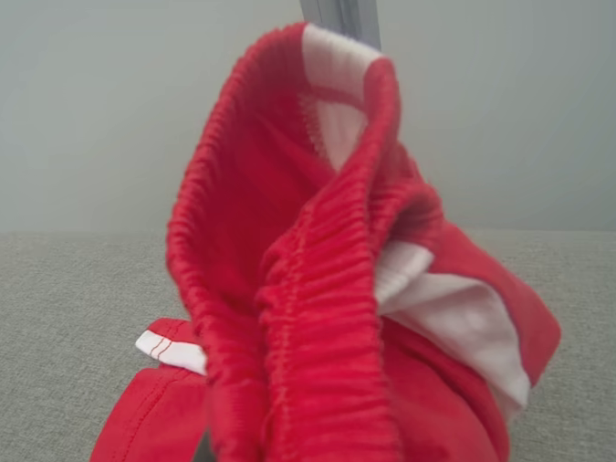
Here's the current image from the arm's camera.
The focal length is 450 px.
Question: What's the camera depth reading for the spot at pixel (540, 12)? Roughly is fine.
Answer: about 17 inches

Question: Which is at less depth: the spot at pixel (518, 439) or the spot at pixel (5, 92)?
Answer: the spot at pixel (518, 439)

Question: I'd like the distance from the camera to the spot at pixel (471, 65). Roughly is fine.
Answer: about 19 inches

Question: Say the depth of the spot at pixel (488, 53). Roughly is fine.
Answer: about 19 inches

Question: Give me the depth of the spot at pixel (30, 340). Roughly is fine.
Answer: about 11 inches

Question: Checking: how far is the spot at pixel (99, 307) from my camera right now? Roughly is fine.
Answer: about 12 inches

